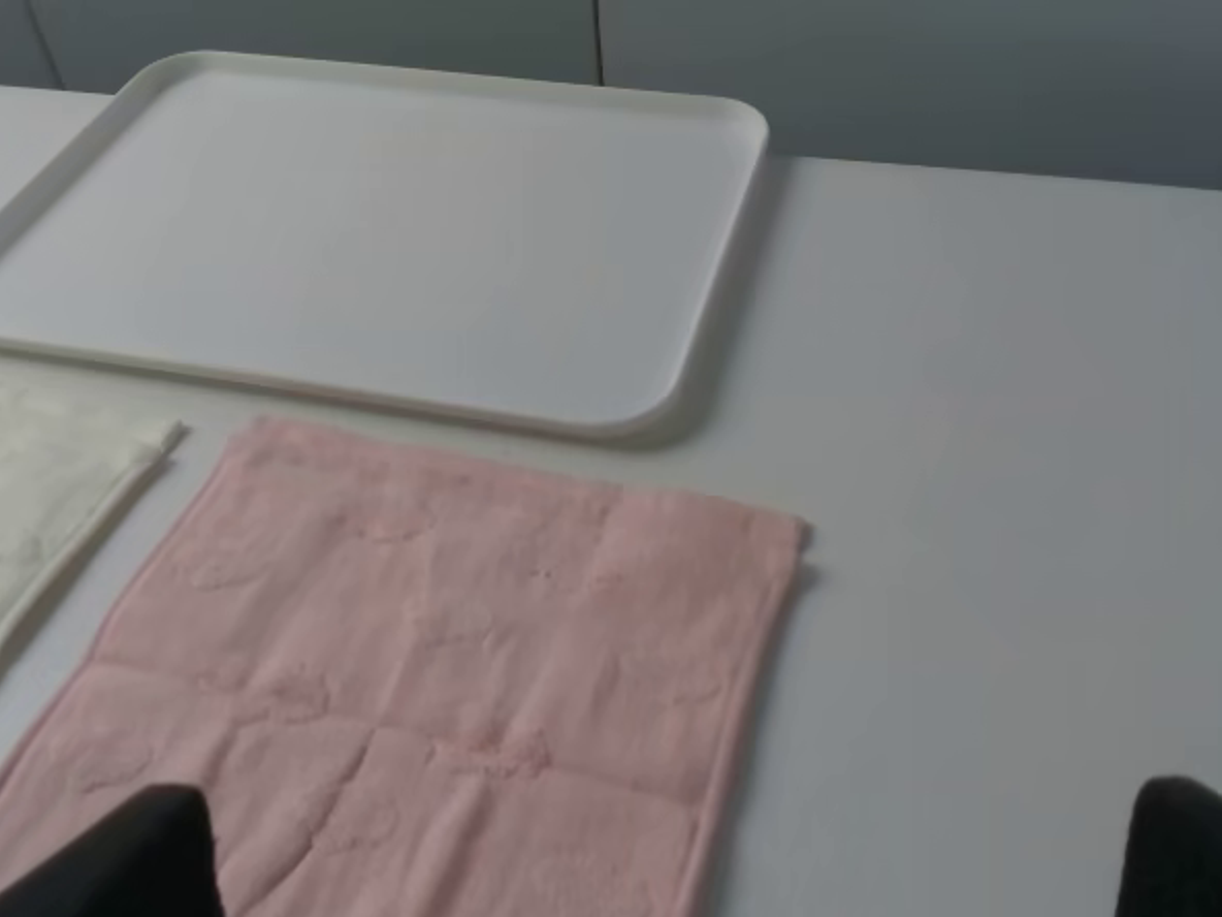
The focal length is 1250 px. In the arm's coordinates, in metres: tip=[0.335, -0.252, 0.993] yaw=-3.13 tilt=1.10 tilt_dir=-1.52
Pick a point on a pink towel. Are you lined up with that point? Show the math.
Pink towel: at (428, 723)
Going straight down, the gripper lands: below the picture
Error right in the picture ≈ -0.082 m
Error up in the picture ≈ 0.163 m
Picture right, in the arm's axes = (cos(yaw), sin(yaw)) = (cos(-3.13), sin(-3.13)) = (-1.000, -0.012)
Picture up, in the arm's axes = (-sin(yaw), cos(yaw)) = (0.012, -1.000)
Move = error right × picture right + error up × picture up = -0.082 × (-1.000, -0.012) + 0.163 × (0.012, -1.000) = (0.084, -0.162) m
New position = tip + move = (0.335, -0.252) + (0.084, -0.162) = (0.419, -0.414) m
Length of the move = √(0.084² + (-0.162)²) = 0.182 m
Lined up (within 0.02 m)? 0.182 ≥ 0.02, so no
